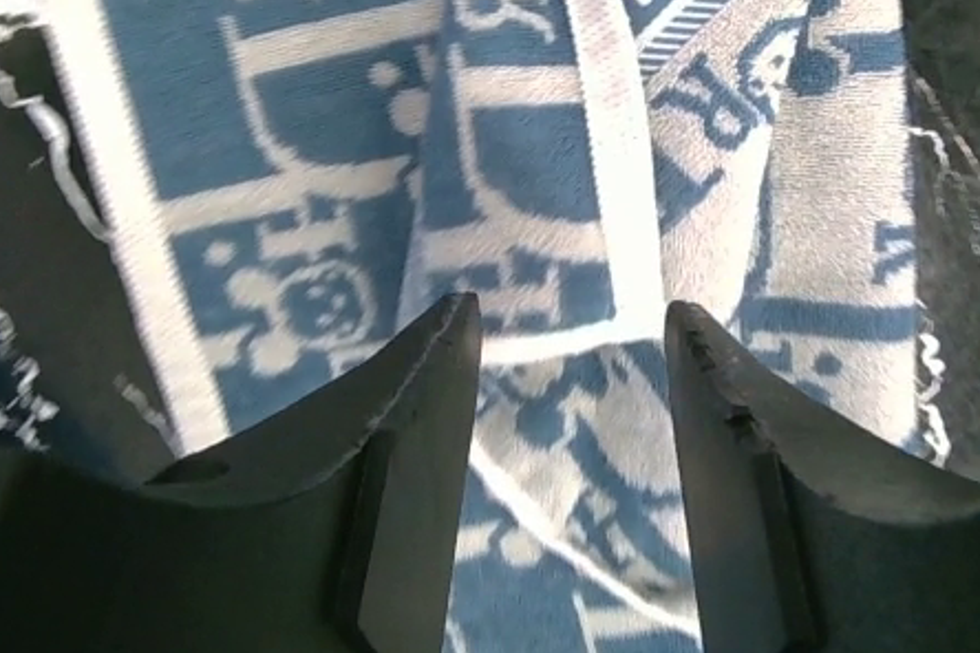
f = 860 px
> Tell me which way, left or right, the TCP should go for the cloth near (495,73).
It's left for the cloth near (495,73).
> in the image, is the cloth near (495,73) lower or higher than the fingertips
The cloth near (495,73) is higher in the image.
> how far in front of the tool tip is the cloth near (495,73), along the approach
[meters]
0.078 m more.
